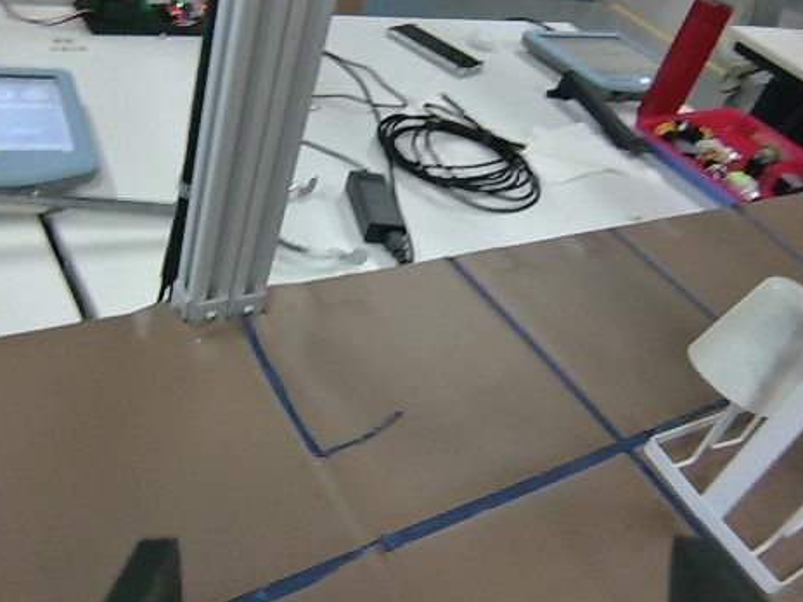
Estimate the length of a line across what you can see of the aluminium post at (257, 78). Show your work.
True span ≈ 6.6 cm
Edges: (209, 69), (312, 90)
Apparent span = √((312 - 209)² + (90 - 69)²) = 105 px
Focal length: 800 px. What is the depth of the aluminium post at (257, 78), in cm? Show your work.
Depth = focal length · true span / apparent span = 800 · 6.6 / 105 = 50.3 cm
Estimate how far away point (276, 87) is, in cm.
49.3
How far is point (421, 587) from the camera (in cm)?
49.2
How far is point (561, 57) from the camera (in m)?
1.426
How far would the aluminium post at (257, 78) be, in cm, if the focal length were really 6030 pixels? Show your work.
Depth = focal length · true span / apparent span = 6030 · 6.6 / 105 = 379.0 cm
